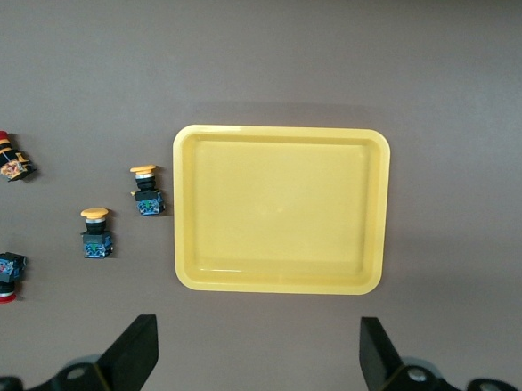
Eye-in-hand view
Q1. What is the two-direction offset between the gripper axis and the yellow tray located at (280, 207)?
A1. 0.6 cm to the right, 0.1 cm up

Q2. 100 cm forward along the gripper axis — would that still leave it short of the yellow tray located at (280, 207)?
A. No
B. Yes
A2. A. No

